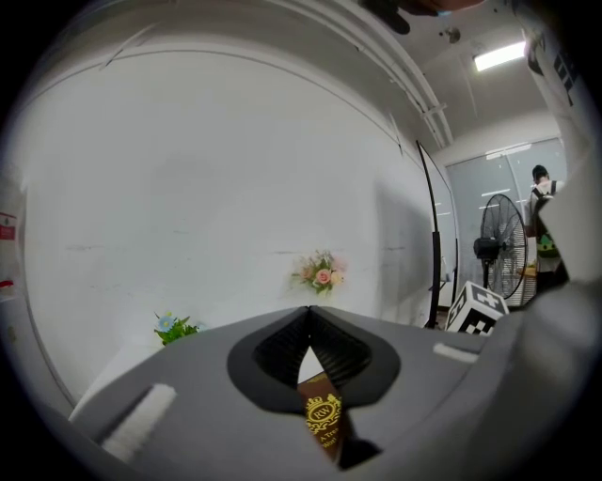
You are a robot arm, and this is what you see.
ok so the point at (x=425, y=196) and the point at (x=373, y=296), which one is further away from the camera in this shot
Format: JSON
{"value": "point at (x=425, y=196)"}
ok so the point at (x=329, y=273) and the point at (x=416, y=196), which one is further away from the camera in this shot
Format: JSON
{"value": "point at (x=416, y=196)"}
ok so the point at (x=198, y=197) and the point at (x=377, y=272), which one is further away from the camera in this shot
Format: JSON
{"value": "point at (x=377, y=272)"}
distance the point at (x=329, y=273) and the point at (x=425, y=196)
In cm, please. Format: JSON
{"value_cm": 194.0}
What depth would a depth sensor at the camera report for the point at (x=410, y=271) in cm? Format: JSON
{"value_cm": 100.1}
